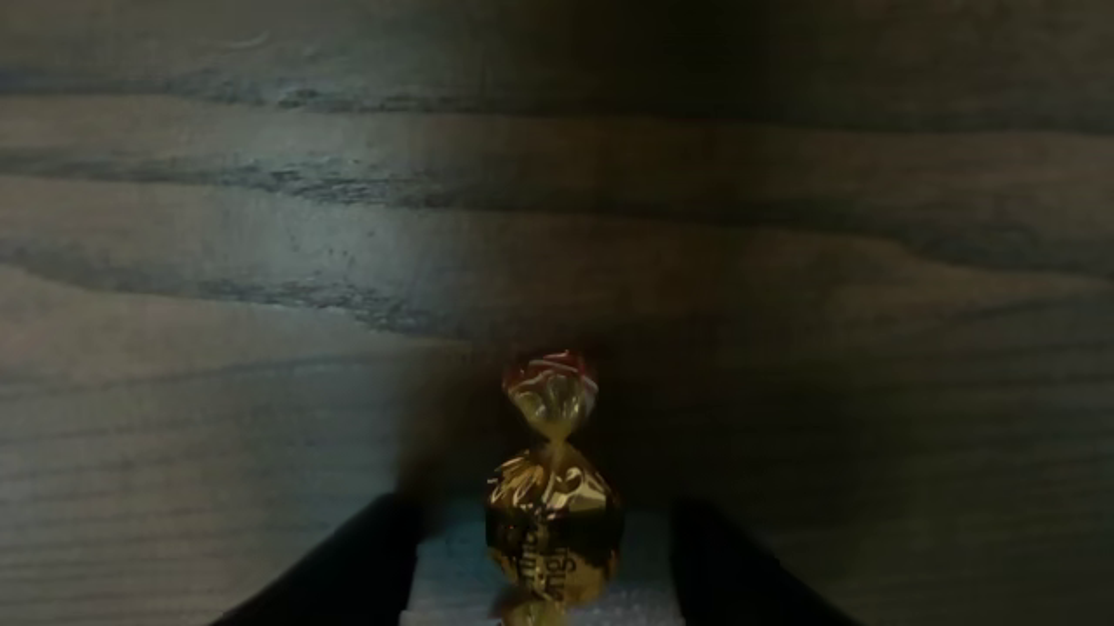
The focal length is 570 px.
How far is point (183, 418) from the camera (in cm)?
9.5
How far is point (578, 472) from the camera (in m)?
0.085
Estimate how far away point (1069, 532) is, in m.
0.097
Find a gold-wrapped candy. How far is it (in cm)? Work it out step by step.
Pixel: (554, 515)
Edges: (486, 502), (602, 479)
Apparent span = sqrt((602 - 486)^2 + (502 - 479)^2) = 118 px
True span ≈ 1.8 cm
Depth = focal length * true span / apparent span = 570 * 1.8 / 118 = 8.7 cm
